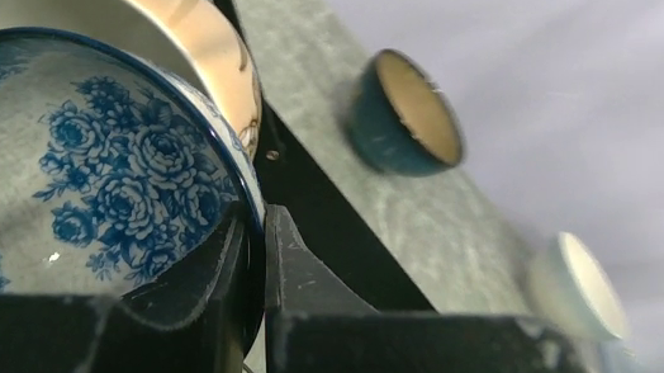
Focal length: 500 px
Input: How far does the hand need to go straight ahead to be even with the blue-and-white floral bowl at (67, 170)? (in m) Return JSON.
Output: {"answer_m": 0.018}
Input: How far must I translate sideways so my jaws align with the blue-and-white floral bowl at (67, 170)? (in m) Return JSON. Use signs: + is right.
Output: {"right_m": -0.065}
